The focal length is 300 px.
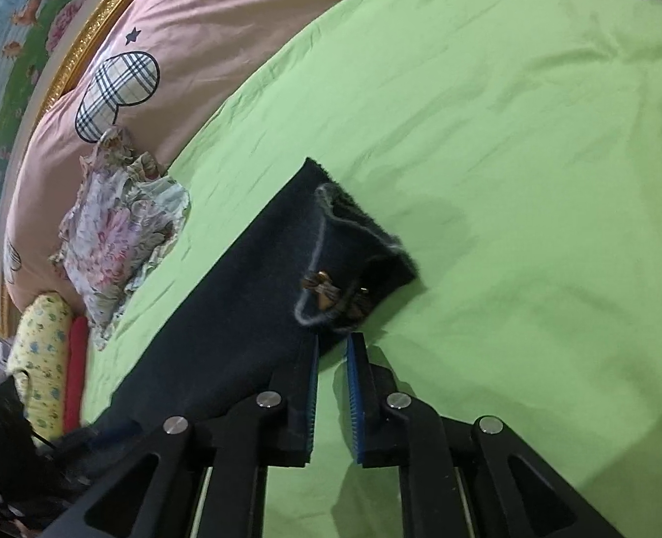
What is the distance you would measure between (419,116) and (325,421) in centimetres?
19.3

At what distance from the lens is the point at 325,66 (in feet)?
1.075

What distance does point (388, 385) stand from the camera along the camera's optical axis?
0.292ft

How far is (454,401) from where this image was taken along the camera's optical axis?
0.095m

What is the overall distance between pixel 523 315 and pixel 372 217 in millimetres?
102

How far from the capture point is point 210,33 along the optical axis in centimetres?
37.7

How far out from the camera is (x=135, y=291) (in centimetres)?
48.9

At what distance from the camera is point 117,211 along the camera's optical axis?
0.442 metres

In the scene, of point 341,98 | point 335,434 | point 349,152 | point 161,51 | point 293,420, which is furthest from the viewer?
point 161,51

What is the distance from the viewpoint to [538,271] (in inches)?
3.68

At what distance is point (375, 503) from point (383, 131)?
220 millimetres

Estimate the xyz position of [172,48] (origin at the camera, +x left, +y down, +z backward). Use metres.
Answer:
(0.283, -0.390, -0.377)

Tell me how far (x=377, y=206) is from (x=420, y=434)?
0.133m

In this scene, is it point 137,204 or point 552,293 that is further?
point 137,204

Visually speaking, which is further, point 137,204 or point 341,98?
point 137,204

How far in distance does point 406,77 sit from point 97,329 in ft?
2.668

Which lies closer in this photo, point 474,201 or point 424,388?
point 424,388

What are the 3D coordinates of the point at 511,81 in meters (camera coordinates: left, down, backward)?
(-0.114, -0.118, -0.139)

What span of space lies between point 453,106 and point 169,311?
393mm

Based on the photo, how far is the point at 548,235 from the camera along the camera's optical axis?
9.5cm

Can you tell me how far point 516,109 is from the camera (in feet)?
0.427

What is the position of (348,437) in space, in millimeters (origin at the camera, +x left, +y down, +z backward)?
(-8, 71, -114)

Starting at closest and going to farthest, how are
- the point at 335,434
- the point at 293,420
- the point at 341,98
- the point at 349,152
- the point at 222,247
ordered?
the point at 293,420, the point at 335,434, the point at 349,152, the point at 341,98, the point at 222,247
